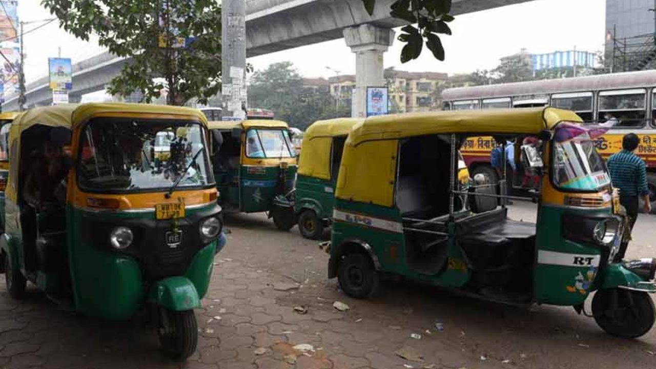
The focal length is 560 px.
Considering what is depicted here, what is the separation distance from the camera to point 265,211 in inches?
421

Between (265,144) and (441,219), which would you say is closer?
(441,219)

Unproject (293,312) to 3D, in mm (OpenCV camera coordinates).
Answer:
(-338, 1254, 5461)

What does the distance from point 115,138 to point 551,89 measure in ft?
40.6

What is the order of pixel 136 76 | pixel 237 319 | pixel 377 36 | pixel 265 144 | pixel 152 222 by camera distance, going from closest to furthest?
pixel 152 222 < pixel 237 319 < pixel 136 76 < pixel 265 144 < pixel 377 36

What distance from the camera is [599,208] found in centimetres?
453

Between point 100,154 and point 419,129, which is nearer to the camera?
point 100,154

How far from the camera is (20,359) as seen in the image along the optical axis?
424 centimetres

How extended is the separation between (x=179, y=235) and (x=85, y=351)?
1.23 m

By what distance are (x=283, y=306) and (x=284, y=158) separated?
509cm

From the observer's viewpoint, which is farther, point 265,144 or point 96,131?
point 265,144

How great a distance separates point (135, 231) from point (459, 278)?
2.91 metres

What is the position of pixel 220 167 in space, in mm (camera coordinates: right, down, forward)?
(-2129, -339, 11031)

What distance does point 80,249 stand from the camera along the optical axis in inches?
162

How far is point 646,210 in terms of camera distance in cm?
652

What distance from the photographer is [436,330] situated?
16.7ft

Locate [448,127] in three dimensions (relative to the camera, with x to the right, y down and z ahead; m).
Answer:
(1.10, -0.52, 5.13)

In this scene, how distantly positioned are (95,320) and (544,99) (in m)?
12.5

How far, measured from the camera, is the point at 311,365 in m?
4.27

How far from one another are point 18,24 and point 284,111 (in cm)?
1700

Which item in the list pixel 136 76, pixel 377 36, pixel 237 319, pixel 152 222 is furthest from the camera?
pixel 377 36

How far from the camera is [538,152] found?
563 centimetres

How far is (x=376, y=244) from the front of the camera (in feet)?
18.9
